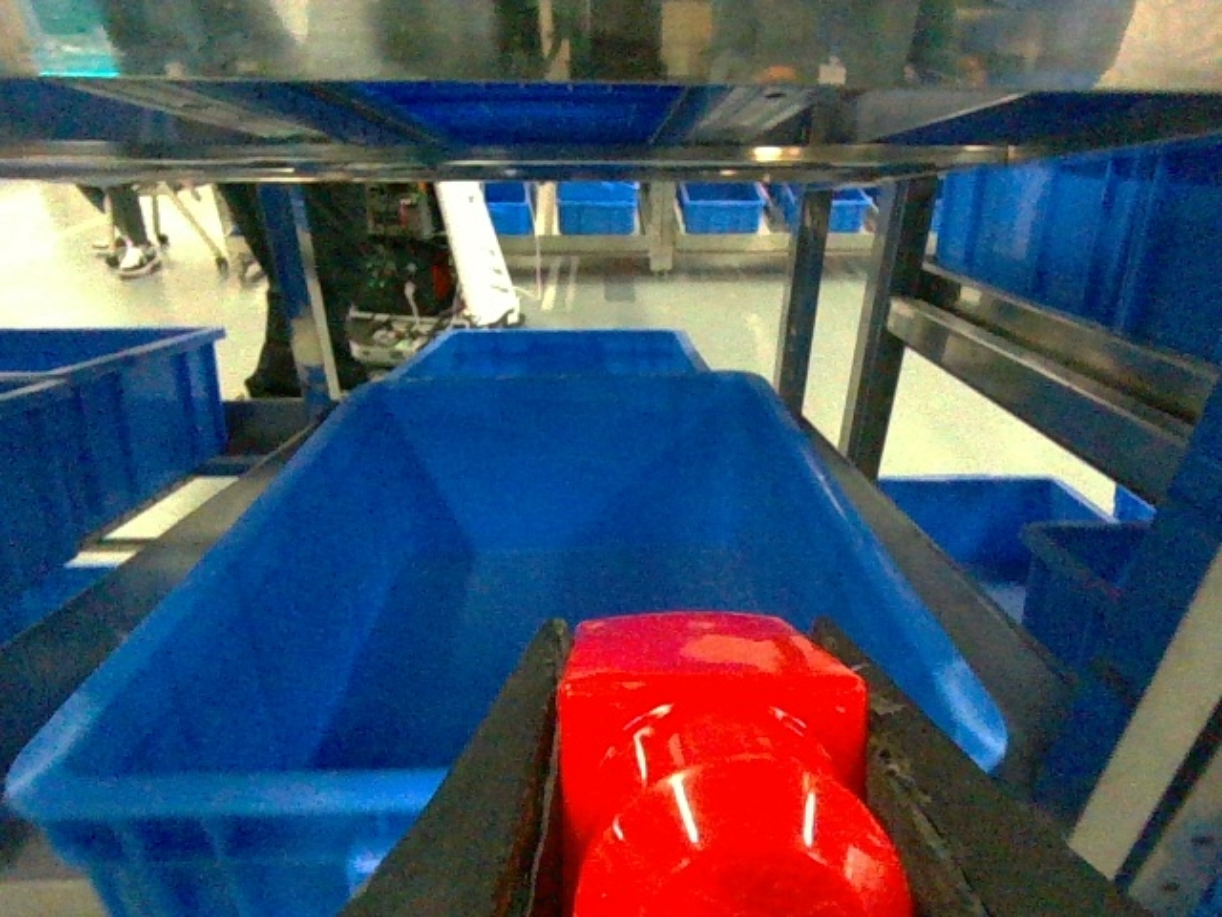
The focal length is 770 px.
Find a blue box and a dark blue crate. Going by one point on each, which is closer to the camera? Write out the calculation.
Blue box: at (146, 415), depth ≈ 88.1 cm
Dark blue crate: at (464, 354), depth ≈ 107.3 cm
Depths: 88.1 < 107.3
Closer to the camera: blue box
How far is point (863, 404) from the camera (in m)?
1.052
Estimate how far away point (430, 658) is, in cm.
56.0
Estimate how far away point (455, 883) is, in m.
0.061
